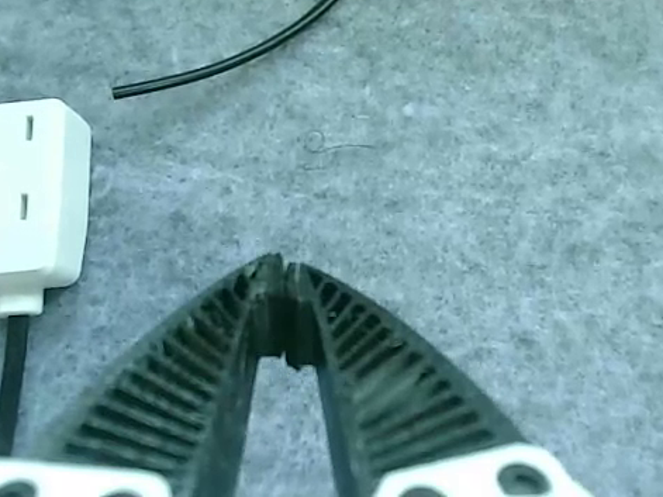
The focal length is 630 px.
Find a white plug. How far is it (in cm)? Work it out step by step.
Pixel: (19, 216)
Edge pixels: (13, 314), (24, 101)
Size in the image = √((24 − 13)² + (314 − 101)²) = 213 px
Real size ≈ 5.5 cm
Distance = focal length × real size / size in the image = 630 × 5.5 / 213 = 16.3 cm
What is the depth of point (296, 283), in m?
0.116
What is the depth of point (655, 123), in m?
0.193
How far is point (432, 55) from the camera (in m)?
0.203
